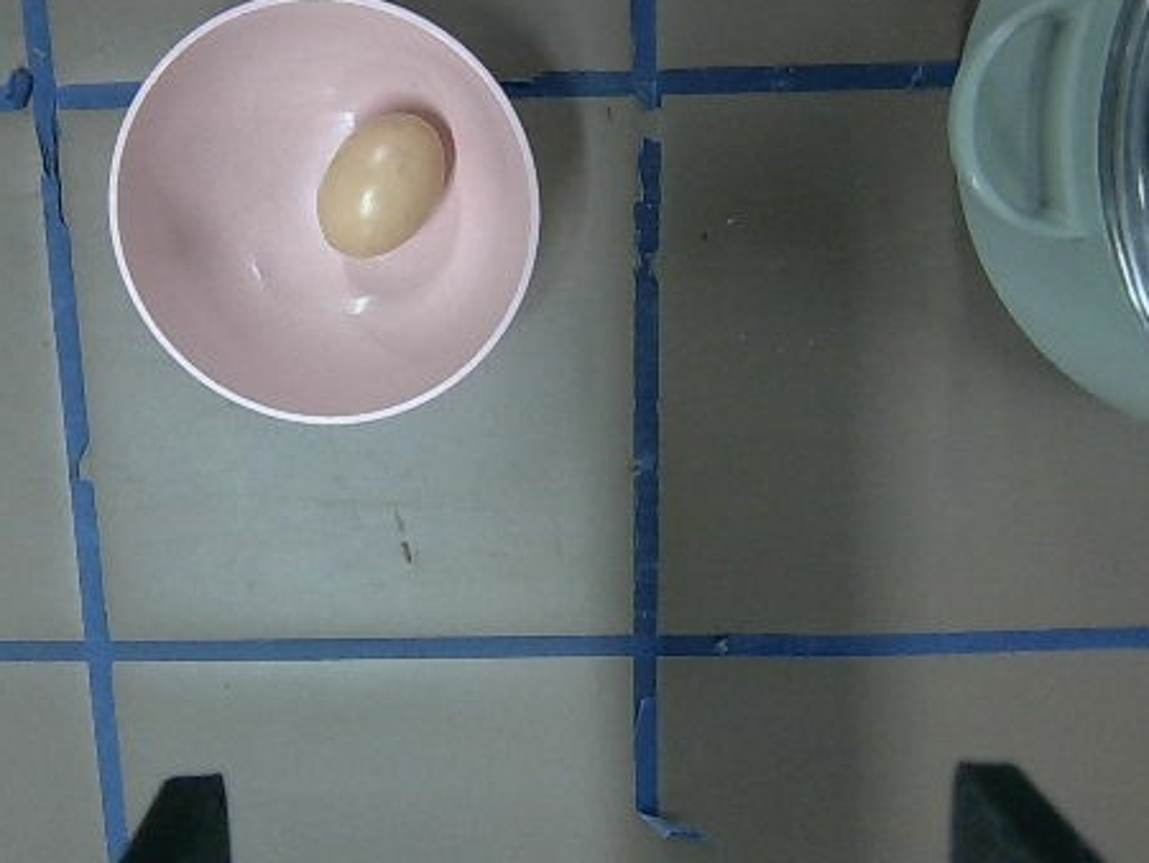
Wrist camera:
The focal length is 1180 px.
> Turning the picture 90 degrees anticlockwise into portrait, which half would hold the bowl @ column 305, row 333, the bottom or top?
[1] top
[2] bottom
[2] bottom
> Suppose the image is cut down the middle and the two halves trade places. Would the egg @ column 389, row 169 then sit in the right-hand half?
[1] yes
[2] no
[1] yes
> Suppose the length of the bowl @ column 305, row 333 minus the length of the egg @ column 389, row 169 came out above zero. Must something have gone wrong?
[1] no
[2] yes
[1] no
